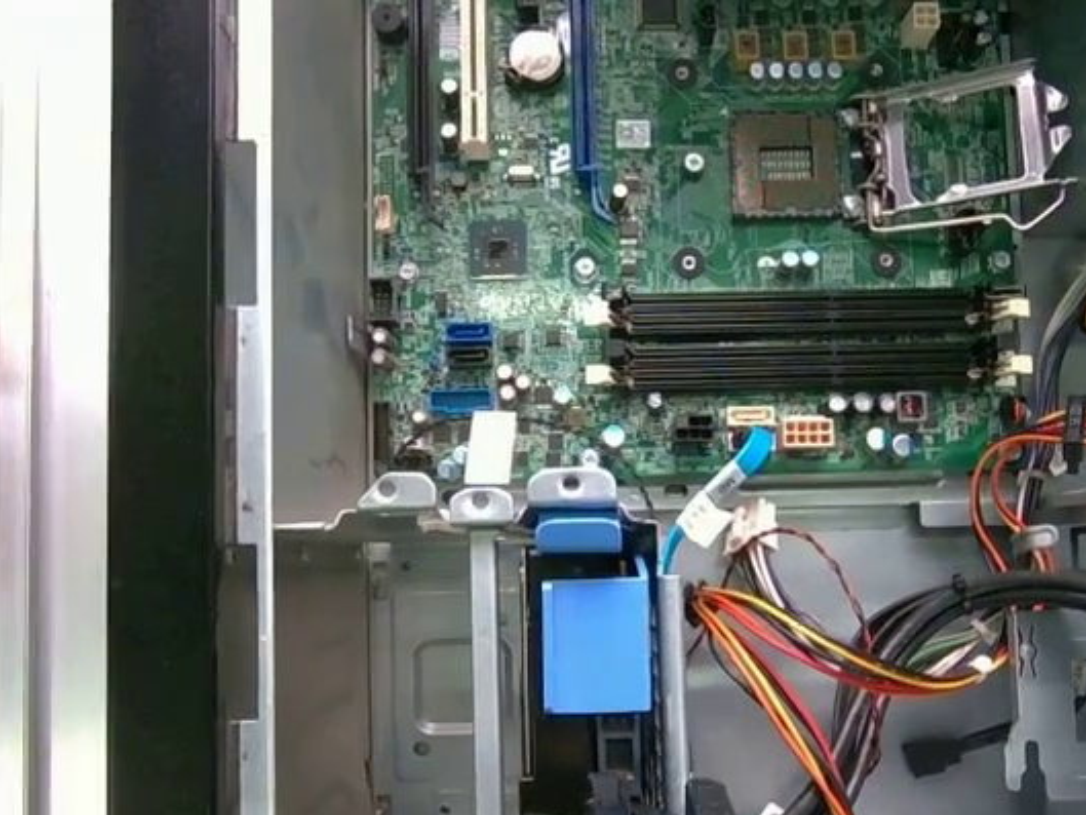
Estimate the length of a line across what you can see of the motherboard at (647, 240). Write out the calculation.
Real span ≈ 24.7 cm
Edges: (372, 240), (1013, 240)
Apparent span = 1013 - 372 = 641 px
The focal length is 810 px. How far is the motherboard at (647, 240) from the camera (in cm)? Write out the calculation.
Distance = focal length · real span / apparent span = 810 · 24.7 / 641 = 31.2 cm
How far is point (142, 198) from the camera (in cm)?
14.7
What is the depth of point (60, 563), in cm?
32.1
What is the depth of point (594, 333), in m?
0.308
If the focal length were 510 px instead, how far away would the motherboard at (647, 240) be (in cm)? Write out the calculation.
Distance = focal length · real span / apparent span = 510 · 24.7 / 641 = 19.7 cm
